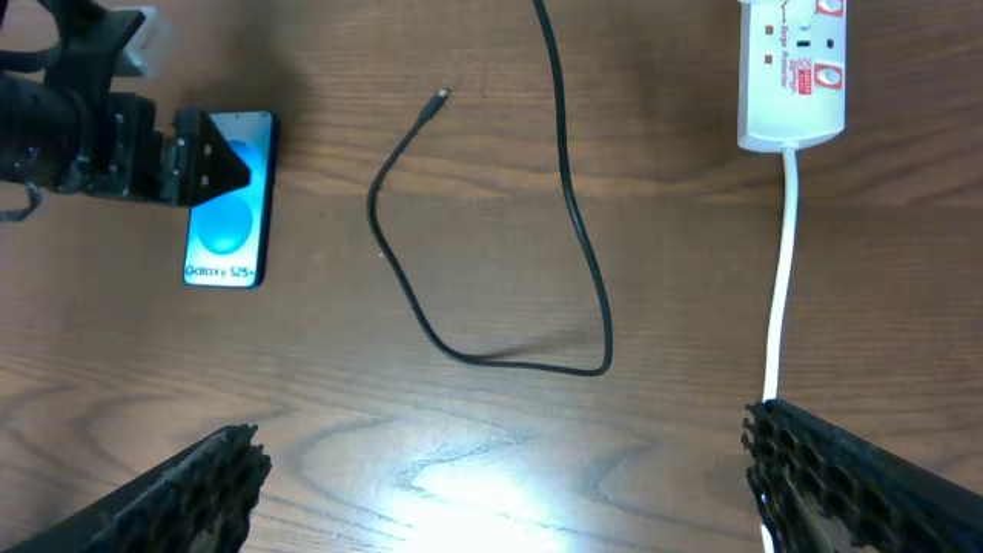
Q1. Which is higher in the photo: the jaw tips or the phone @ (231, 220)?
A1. In the photo, the phone @ (231, 220) appears higher than the jaw tips.

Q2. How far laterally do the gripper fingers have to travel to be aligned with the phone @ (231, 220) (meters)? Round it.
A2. It's 0.22 meters to the left.

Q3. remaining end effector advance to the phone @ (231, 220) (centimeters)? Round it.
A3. The phone @ (231, 220): 33 centimeters.

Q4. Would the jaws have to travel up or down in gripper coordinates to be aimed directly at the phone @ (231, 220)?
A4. It's down.

